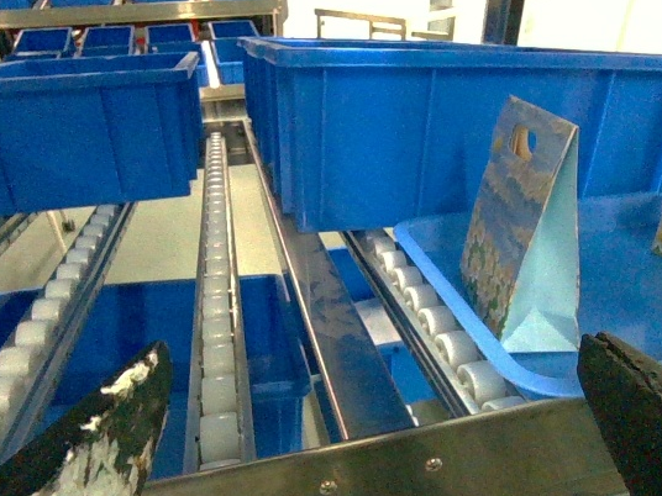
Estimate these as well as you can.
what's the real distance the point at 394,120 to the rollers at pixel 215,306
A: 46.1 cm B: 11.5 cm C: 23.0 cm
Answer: C
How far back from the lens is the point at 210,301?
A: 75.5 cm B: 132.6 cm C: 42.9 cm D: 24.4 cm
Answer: C
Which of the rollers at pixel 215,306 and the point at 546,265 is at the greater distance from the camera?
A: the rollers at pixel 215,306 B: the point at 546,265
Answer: A
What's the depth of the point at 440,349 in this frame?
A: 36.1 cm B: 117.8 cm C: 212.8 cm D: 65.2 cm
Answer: A
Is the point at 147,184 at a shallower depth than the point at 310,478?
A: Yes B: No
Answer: B
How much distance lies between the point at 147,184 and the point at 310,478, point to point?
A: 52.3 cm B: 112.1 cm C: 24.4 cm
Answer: A
